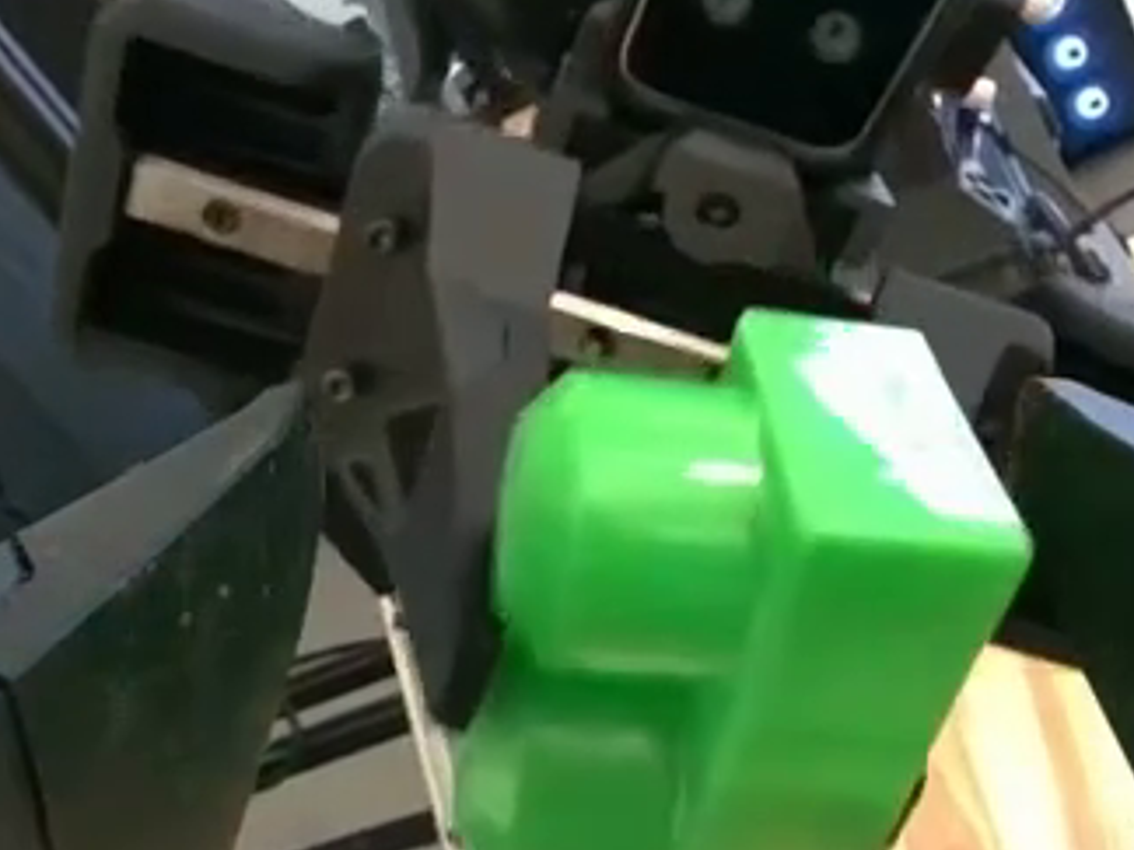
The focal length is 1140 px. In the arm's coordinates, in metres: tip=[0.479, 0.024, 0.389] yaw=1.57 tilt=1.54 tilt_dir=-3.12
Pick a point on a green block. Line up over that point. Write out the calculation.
Green block: at (757, 557)
Where the gripper would land: (696, 450)
Gap right in the picture ≈ 0.004 m
Gap up in the picture ≈ -0.020 m
Picture right, in the arm's axes = (cos(yaw), sin(yaw)) = (cos(1.57), sin(1.57)) = (0.001, 1.000)
Picture up, in the arm's axes = (-sin(yaw), cos(yaw)) = (-1.000, 0.001)
Move = gap right × picture right + gap up × picture up = 0.004 × (0.001, 1.000) + (-0.020) × (-1.000, 0.001) = (0.020, 0.004) m
Goal = tip + move = (0.479, 0.024) + (0.020, 0.004) = (0.499, 0.028) m
Length of the move = √(0.020² + 0.004²) = 0.02040 m
Lined up before moving (within 0.02 m)? 0.02040 ≥ 0.02, so no
